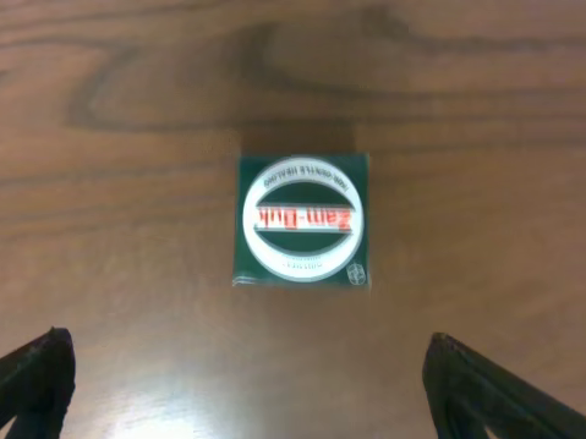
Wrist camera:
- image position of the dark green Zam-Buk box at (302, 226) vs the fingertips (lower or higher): Higher.
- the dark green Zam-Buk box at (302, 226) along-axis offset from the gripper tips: 10 centimeters.
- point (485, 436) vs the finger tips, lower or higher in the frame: Lower.
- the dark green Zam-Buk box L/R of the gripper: Right.
